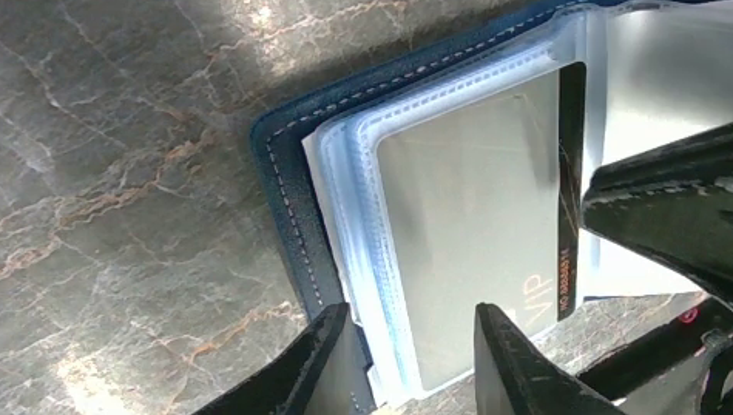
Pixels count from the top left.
At what distance from the camera does the surface at (62, 19) appear? [meters] Tell me briefly.
That's 0.11 m.
For this image, determine the depth of the surface at (195, 246). [meters] Tell me briefly.
It's 0.15 m away.
The glossy credit card at (468, 229): less than 0.09 m from camera? Yes or no?
no
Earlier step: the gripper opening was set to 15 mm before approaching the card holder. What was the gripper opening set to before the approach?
15 mm
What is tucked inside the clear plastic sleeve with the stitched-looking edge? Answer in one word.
Card
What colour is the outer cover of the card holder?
Dark blue
What is the distance between the camera and the surface at (39, 394)? [meters] Tell me briefly.
0.15 m.
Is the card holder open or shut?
The card holder is open.
